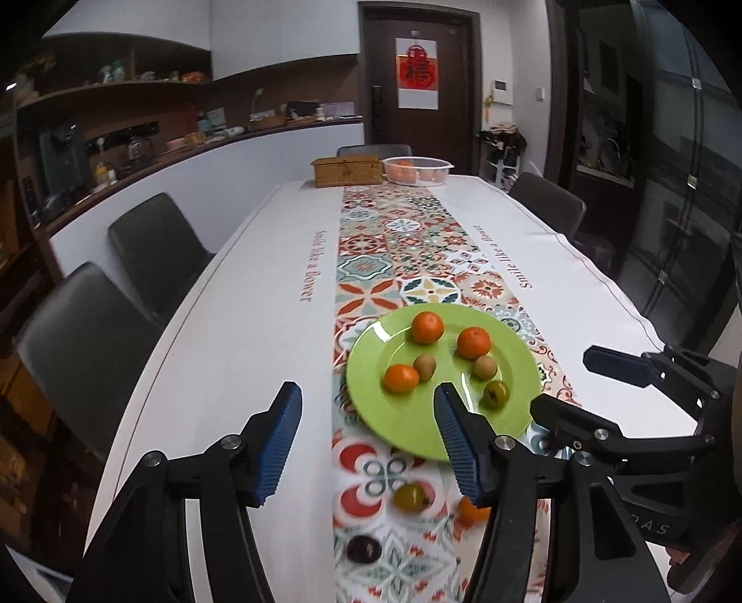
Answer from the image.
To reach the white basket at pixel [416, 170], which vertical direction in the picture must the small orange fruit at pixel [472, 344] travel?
Up.
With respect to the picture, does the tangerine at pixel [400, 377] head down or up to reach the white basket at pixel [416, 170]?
Up.
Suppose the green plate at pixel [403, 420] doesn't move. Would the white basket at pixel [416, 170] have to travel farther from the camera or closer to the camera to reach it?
Closer.
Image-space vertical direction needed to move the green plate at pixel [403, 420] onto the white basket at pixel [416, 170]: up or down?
Up.
